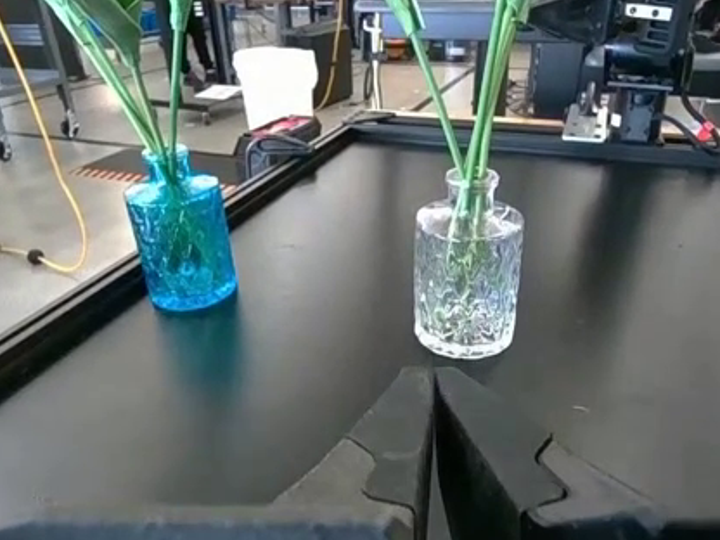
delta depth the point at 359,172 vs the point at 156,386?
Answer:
12.6 inches
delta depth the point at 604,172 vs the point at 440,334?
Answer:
11.0 inches
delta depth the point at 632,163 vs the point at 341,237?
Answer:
5.6 inches
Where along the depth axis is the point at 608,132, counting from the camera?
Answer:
26.8 inches
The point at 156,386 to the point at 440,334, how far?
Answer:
6.8 inches
